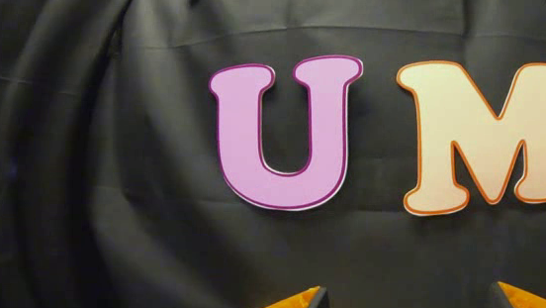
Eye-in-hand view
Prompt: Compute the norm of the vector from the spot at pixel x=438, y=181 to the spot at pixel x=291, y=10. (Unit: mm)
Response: Approx. 494 mm.

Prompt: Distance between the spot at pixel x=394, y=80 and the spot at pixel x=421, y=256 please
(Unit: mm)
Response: Approx. 358 mm.

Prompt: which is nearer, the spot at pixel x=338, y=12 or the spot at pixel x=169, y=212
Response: The spot at pixel x=338, y=12.

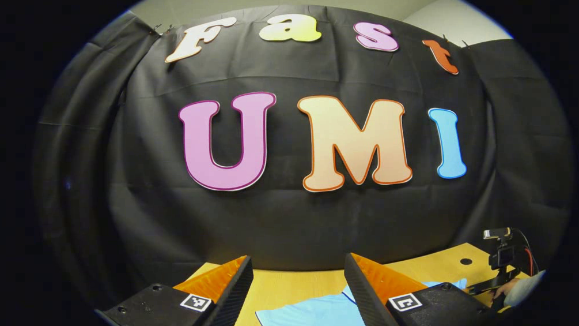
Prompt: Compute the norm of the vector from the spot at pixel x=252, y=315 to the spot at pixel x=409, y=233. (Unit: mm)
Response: Approx. 530 mm.

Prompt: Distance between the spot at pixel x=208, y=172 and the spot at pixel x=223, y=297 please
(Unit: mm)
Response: Approx. 465 mm.

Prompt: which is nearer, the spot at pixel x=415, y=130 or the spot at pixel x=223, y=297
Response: The spot at pixel x=223, y=297.

